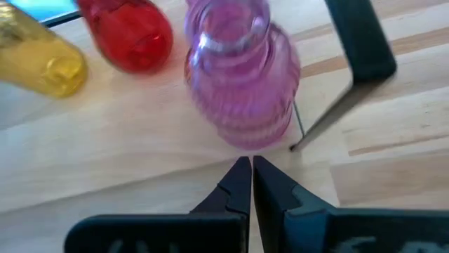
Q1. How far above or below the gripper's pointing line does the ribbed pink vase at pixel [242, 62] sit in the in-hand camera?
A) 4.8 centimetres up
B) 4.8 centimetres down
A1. A

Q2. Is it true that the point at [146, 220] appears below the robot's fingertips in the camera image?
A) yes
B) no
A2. A

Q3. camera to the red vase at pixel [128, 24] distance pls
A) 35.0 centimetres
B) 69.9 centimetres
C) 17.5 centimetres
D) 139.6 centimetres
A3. C

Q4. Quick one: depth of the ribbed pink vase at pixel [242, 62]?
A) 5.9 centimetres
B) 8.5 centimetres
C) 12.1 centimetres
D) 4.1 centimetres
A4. B

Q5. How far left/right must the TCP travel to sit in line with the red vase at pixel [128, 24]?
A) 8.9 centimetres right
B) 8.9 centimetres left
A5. B

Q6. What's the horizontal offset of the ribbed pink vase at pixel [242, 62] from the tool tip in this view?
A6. 0.6 centimetres left.

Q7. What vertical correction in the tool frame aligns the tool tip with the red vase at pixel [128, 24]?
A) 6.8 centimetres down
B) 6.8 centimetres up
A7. B

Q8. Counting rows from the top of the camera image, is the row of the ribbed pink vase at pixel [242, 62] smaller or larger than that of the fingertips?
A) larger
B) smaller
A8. B

